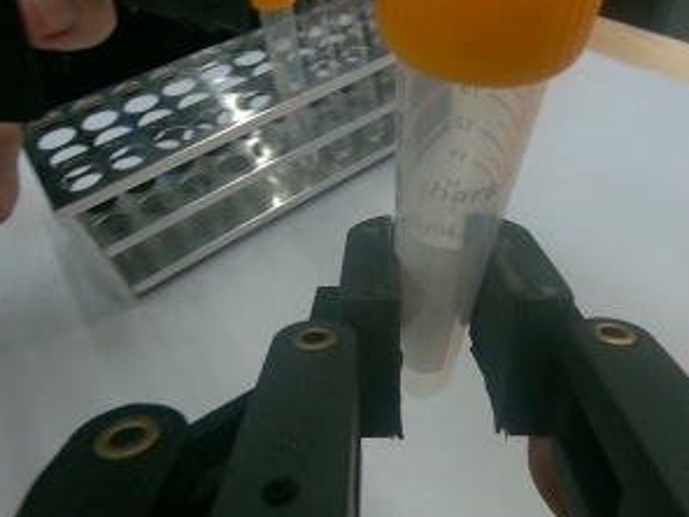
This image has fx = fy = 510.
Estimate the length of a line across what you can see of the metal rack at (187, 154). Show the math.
Actual size ~ 11.5 cm
Edges: (186, 59), (267, 221)
Size in the image = sqrt((267 - 186)**2 + (221 - 59)**2) = 181 px
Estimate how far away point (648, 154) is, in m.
0.32
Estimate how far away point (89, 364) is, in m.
0.26
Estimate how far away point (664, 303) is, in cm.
24.6
